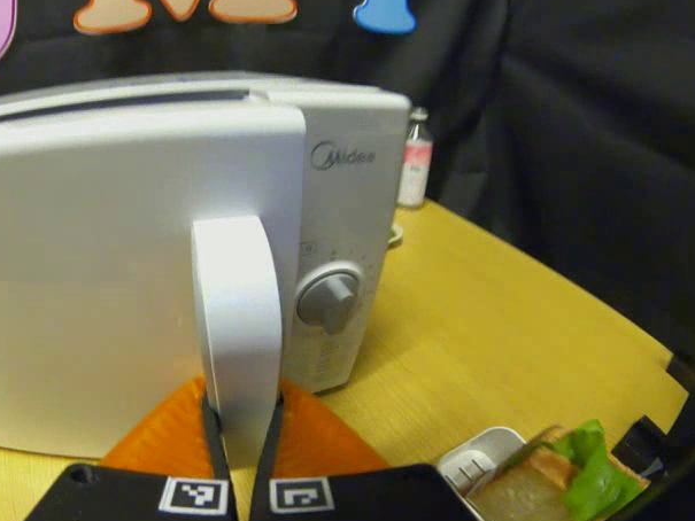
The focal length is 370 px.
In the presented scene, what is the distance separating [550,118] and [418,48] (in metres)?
0.364

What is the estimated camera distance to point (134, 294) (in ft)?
0.344

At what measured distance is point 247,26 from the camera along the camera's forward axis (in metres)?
0.445

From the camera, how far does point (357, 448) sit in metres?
0.098

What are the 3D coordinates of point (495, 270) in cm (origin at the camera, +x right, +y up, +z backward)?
(20.4, -1.9, -47.3)

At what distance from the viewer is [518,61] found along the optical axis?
701 mm

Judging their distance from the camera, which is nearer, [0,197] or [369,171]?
[0,197]

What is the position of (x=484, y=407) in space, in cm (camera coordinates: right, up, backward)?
(12.5, -14.2, -27.8)

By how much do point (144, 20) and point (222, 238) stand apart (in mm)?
526

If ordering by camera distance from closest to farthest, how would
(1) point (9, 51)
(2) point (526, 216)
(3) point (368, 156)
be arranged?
(3) point (368, 156)
(1) point (9, 51)
(2) point (526, 216)

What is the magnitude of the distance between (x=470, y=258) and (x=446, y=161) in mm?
420

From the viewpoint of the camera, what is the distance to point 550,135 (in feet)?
2.370

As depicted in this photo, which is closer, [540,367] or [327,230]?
[327,230]

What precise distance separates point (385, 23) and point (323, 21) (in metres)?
0.133

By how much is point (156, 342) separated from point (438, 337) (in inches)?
11.24

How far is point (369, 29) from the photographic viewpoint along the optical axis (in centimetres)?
54.4

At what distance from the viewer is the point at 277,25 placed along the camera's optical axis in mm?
466

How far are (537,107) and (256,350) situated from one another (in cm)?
89.9

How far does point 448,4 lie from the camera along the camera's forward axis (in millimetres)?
576

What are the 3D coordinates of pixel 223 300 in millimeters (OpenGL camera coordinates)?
(-31, -12, -89)

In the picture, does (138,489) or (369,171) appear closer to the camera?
(138,489)

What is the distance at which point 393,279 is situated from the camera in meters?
0.428

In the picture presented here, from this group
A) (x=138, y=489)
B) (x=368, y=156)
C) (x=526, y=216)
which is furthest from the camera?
(x=526, y=216)
